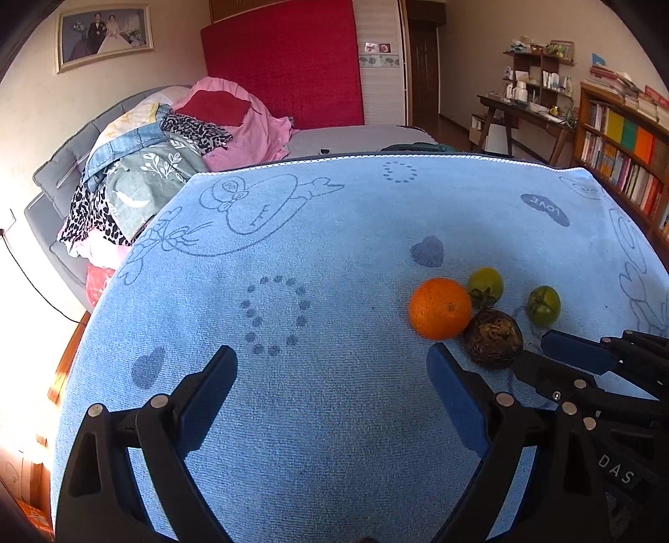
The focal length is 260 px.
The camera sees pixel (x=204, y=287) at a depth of 19.6 cm.
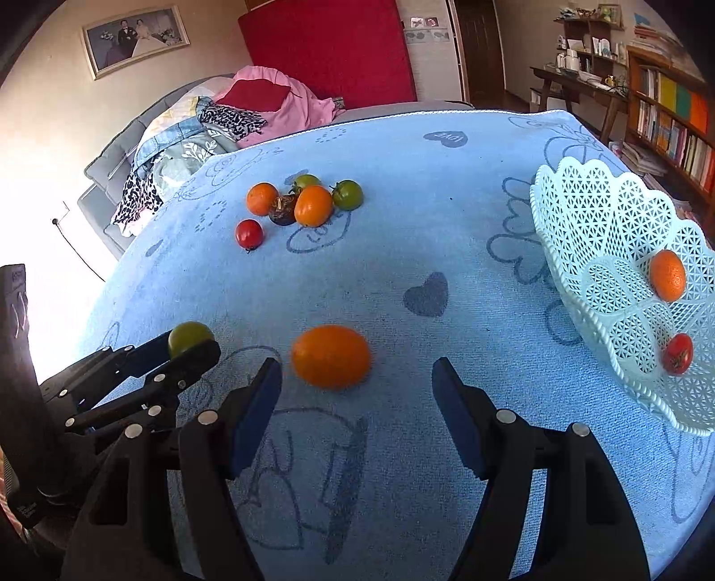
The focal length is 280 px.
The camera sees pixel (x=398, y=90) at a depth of 235.2 cm.
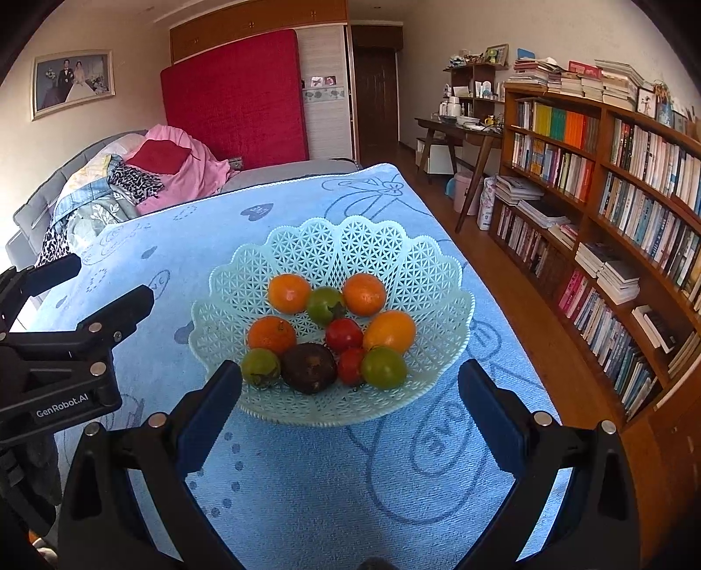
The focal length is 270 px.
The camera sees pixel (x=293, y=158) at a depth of 289.3 cm.
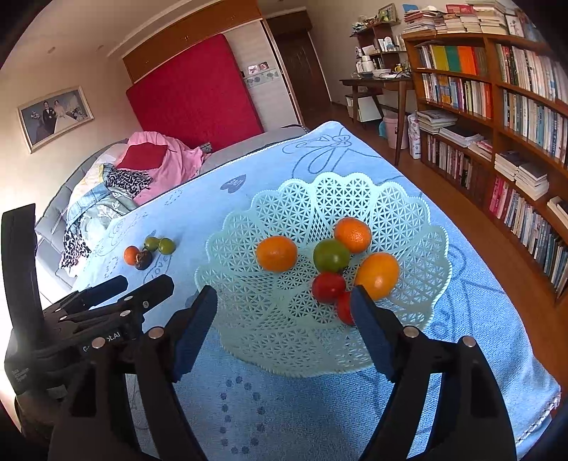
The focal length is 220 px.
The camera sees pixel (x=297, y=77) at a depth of 429.7 cm.
